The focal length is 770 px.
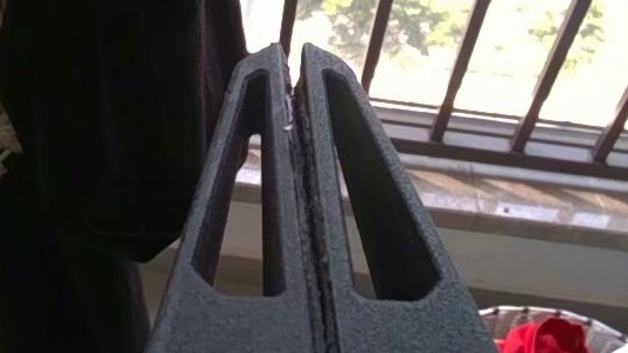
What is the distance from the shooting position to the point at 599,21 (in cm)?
110.9

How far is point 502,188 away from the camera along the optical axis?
1263 mm

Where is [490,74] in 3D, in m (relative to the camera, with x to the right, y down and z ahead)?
(0.263, -0.157, 1.191)

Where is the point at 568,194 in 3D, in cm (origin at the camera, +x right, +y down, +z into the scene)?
(39.5, 2.5, 127.1)

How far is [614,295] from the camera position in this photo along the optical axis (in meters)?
1.378

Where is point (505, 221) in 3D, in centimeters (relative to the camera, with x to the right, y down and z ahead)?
(28.7, 6.6, 123.4)

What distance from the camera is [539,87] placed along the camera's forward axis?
1.154m

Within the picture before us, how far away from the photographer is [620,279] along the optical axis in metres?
1.335

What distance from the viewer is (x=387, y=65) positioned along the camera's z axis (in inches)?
46.53

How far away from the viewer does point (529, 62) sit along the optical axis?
117.0cm

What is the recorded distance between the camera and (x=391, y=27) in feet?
3.682

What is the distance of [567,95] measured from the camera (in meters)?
1.227
